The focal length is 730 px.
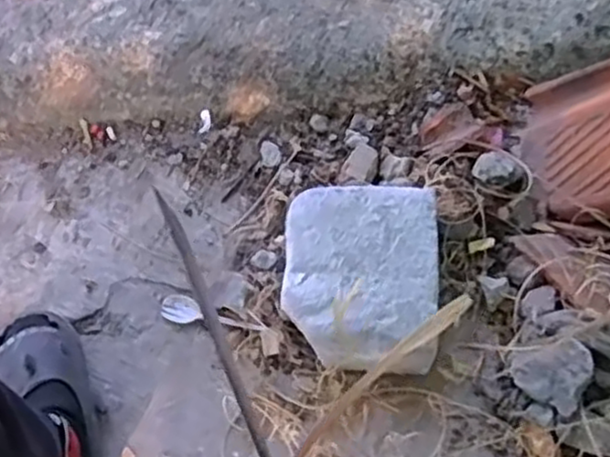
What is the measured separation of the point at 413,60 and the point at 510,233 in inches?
12.36

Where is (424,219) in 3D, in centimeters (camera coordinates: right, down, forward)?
(15.4, -1.2, 95.7)

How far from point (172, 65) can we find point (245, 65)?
117mm

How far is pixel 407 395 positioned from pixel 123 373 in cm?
37.7

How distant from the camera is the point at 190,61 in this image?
1.139 m

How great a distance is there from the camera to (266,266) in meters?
1.016

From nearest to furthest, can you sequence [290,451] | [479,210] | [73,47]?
[290,451] → [479,210] → [73,47]

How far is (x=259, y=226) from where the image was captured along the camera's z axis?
106.0 cm

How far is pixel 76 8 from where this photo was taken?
1165 mm

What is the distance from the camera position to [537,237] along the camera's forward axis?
103.0 centimetres

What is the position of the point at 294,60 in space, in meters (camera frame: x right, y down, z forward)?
(-0.016, -0.263, 1.136)

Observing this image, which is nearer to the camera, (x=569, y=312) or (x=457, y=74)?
(x=569, y=312)

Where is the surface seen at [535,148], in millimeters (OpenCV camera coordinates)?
(333, -116, 1083)

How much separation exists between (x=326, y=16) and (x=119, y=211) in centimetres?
44.9

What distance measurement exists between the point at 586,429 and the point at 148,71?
0.792 m

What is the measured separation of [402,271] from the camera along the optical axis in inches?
36.50

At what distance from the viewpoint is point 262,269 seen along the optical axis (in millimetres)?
1015

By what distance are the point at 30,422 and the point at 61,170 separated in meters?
0.613

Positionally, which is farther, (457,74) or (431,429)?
(457,74)

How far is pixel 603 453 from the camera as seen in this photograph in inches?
35.11

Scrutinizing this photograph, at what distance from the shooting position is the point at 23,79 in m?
1.118

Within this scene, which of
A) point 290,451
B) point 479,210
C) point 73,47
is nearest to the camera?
point 290,451
